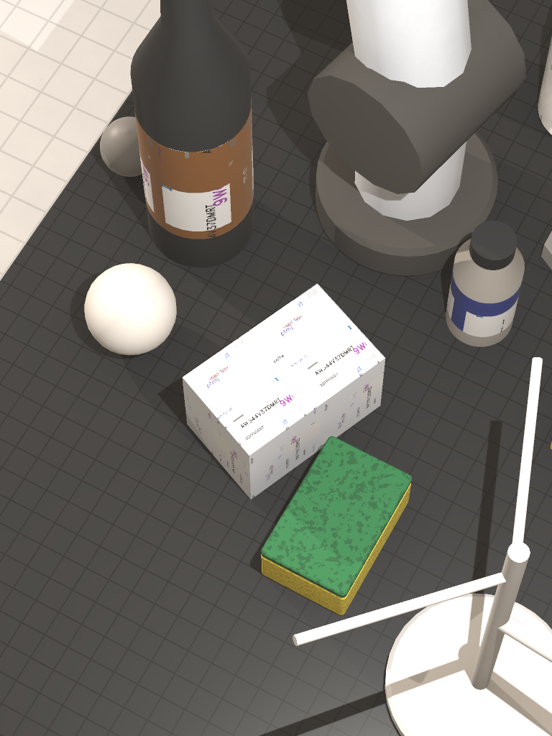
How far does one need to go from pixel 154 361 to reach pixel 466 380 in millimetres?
216

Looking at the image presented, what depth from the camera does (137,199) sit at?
1.399m

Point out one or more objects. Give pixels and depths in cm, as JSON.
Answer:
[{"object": "bottle", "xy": [485, 285], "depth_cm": 127.5}]

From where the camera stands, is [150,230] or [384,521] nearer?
[384,521]

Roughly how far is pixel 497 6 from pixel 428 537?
438 millimetres

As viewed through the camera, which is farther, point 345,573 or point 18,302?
point 18,302

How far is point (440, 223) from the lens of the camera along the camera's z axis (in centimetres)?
134.9

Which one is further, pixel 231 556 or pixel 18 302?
pixel 18 302

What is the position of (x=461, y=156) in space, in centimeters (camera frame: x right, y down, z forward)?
(12.6, -14.4, 131.9)

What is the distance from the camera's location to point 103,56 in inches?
91.98

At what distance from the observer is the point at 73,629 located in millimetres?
1254

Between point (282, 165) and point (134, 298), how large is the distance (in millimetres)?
185

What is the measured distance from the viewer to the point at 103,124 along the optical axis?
229.2 centimetres

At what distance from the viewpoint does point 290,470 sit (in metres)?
1.301

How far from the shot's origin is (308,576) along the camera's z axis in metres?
1.228

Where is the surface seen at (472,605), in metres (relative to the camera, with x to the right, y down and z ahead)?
(0.126, 0.153, 1.246)

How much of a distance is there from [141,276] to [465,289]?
21.7cm

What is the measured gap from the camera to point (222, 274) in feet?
4.500
